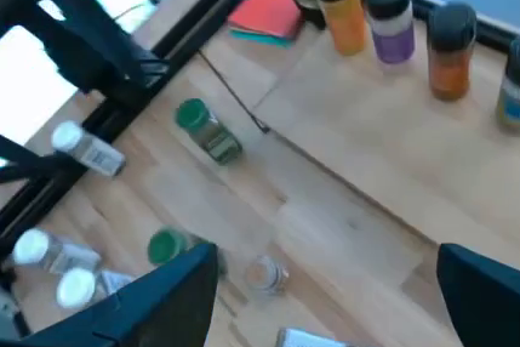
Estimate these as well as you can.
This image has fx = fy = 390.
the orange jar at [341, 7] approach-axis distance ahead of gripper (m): 0.404
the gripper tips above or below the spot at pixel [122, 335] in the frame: above
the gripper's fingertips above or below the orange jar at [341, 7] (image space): below
